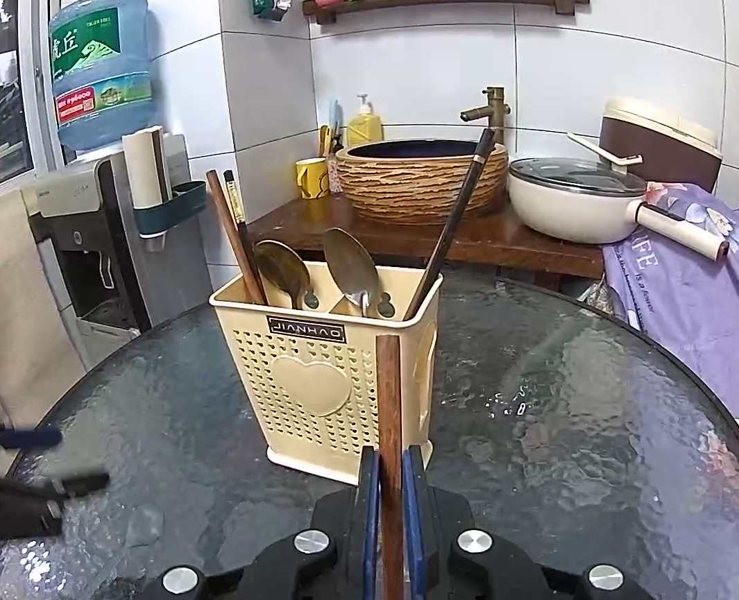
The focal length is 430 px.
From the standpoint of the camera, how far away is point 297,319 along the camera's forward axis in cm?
24.9

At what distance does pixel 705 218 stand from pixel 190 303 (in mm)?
1191

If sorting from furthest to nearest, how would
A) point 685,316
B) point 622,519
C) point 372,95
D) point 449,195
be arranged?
point 372,95 > point 449,195 > point 685,316 > point 622,519

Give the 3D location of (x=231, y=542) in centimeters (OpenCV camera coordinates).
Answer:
(-10.5, 17.7, 26.8)

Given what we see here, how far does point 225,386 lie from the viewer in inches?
17.49

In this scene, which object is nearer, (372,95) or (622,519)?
(622,519)

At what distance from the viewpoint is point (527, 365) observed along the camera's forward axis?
43.3cm

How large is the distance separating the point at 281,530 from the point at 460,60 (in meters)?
1.157

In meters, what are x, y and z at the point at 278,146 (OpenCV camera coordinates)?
(-0.246, -0.420, 1.088)

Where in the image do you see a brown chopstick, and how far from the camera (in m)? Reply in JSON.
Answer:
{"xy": [392, 400], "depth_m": 0.116}

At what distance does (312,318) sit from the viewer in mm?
243

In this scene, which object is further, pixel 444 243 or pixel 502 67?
pixel 502 67

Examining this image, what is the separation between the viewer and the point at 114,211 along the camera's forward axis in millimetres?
801

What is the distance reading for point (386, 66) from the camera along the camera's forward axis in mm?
1099

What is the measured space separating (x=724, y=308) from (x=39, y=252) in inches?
60.00

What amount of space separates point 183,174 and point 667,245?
3.547 ft

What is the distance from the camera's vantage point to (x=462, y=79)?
1.043 metres

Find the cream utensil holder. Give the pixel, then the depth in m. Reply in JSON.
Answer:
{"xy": [329, 379], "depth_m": 0.263}

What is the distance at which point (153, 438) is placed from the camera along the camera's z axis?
1.226 feet
